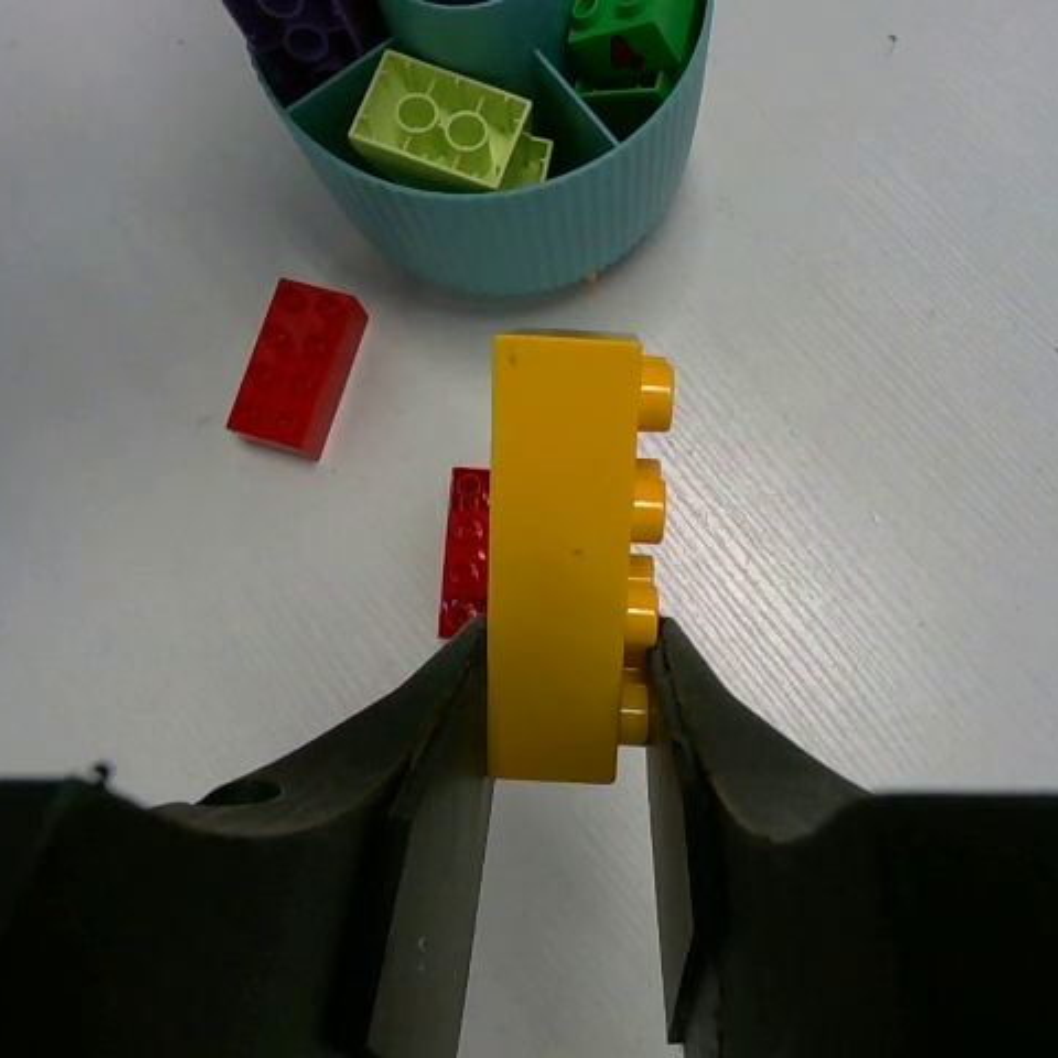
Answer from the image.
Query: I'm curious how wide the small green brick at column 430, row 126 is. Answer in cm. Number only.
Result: 4.7
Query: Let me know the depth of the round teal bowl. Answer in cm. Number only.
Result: 28.6
